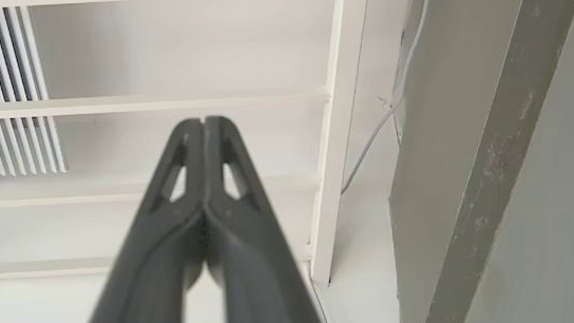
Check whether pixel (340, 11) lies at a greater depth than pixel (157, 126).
no

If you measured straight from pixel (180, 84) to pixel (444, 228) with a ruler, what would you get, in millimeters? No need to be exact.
around 577 millimeters

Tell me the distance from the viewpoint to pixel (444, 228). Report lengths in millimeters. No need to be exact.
around 958 millimeters

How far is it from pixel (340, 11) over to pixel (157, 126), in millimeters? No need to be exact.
around 536 millimeters

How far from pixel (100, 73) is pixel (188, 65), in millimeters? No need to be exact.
around 191 millimeters

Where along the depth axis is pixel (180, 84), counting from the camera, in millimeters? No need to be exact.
around 1100 millimeters

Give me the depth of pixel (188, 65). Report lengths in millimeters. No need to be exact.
around 1081 millimeters

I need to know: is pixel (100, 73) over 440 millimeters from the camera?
yes

